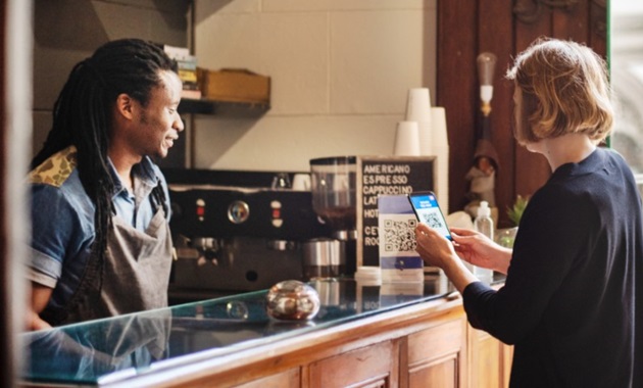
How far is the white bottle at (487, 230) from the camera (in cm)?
294.7
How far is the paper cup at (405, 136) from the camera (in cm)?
350.4
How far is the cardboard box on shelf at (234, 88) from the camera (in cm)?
423.8
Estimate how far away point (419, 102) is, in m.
3.730
